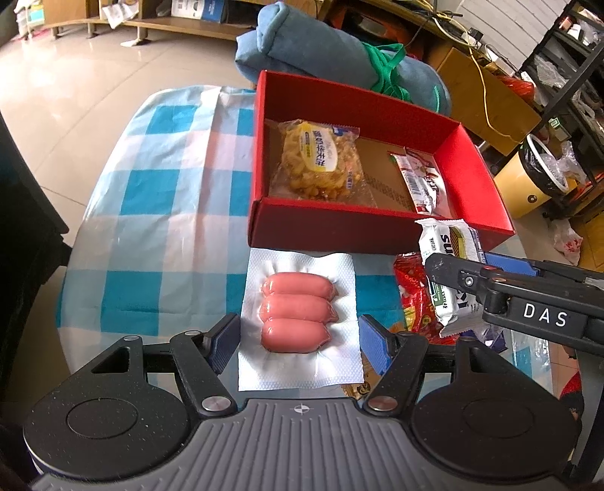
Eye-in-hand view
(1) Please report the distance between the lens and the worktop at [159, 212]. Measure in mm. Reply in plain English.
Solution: In this image, the depth of the worktop at [159, 212] is roughly 230 mm.
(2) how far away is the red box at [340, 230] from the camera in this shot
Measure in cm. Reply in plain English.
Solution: The z-distance from the camera to the red box at [340, 230] is 21.9 cm.
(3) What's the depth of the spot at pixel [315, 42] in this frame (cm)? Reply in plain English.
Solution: In this image, the depth of the spot at pixel [315, 42] is roughly 29.9 cm.
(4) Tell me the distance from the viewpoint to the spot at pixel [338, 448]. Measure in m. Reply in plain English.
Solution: The camera is separated from the spot at pixel [338, 448] by 0.046 m.
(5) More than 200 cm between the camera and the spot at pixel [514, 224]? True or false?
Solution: False
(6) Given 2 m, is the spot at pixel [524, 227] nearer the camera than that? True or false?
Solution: True
